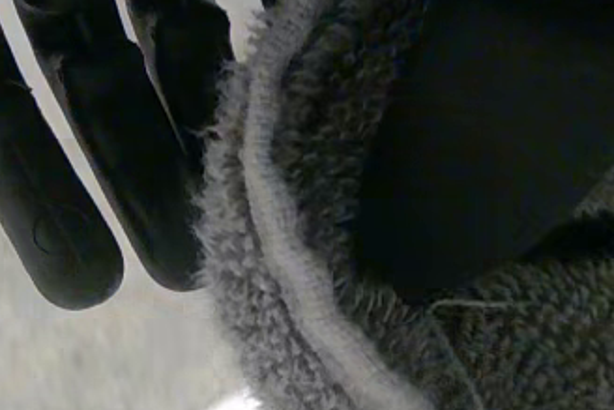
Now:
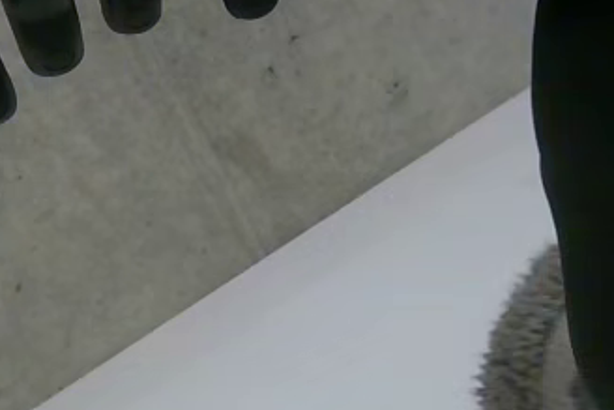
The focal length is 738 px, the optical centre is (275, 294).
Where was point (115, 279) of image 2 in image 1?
[180, 349]
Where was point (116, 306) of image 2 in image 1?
[182, 378]
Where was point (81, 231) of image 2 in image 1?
[144, 297]
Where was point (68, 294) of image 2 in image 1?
[129, 366]
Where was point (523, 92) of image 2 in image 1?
out of view
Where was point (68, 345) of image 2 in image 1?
out of view
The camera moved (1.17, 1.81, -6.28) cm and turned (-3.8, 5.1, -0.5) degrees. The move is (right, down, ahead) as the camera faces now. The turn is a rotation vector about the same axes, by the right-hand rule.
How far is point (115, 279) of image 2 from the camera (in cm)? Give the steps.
In image 1: (180, 349)
Lens distortion: small
With the camera's turn undone = (180, 349) rotated by (3.8, -5.1, 0.5) degrees = (112, 299)
Shift in y = 299 - 279 = 20 px
Pixels from centre = 299 - 294 = 5 px
Depth = (focal length * move down - pixels from centre * move ahead) / shift = (738 * 1.81 - 5 * (-6.28)) / 20 = (1335.78 - (-31.4)) / 20 = 1367.18 / 20 = 68.4 cm
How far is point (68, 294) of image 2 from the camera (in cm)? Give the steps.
In image 1: (129, 366)
Lens distortion: small
With the camera's turn undone = (129, 366) rotated by (3.8, -5.1, 0.5) degrees = (60, 316)
Shift in y = 316 - 294 = 22 px
Pixels from centre = 316 - 294 = 22 px
Depth = (focal length * move down - pixels from centre * move ahead) / shift = (738 * 1.81 - 22 * (-6.28)) / 22 = (1335.78 - (-138.16)) / 22 = 1473.94 / 22 = 67.0 cm
